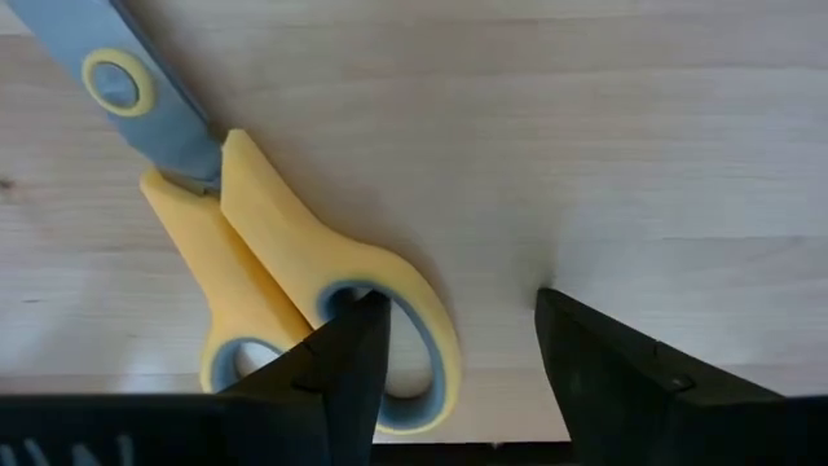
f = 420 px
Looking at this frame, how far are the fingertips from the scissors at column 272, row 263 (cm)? 4.8
